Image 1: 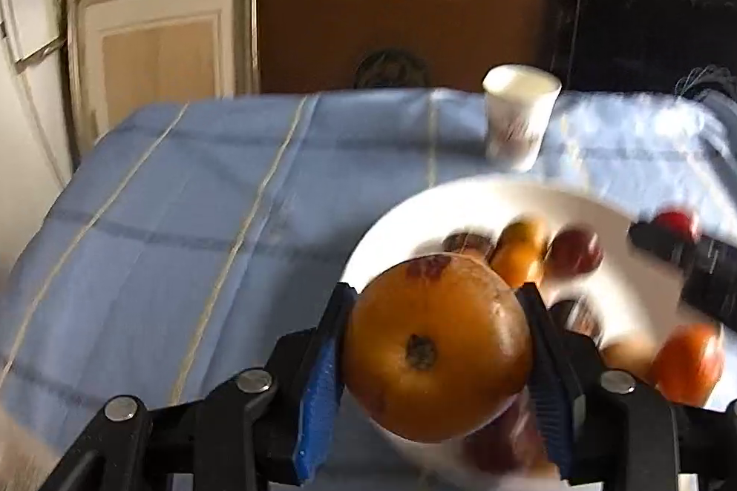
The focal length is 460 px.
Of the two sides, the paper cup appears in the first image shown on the right.
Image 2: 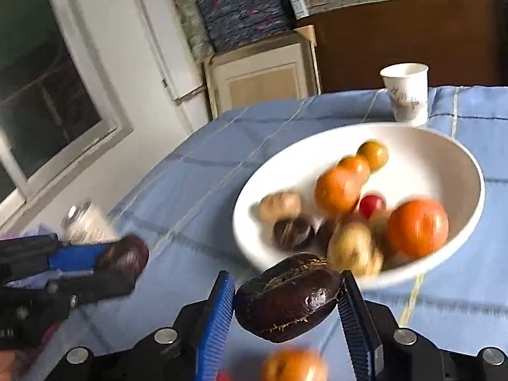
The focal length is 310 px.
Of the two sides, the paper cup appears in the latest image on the right.
